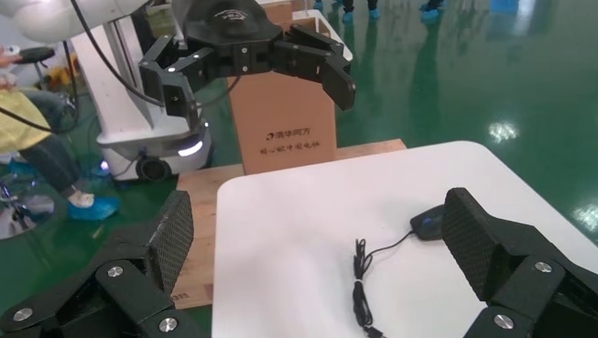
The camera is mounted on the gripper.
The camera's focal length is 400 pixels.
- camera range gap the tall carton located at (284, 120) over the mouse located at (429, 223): 87 centimeters.
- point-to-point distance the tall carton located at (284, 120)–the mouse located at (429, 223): 95 centimeters.
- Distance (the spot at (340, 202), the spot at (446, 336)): 29 centimeters.
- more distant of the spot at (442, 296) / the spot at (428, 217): The spot at (428, 217).
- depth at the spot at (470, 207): 13 centimeters.
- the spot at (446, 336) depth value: 49 centimeters.
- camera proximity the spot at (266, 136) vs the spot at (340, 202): The spot at (340, 202).
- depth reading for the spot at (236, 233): 66 centimeters.
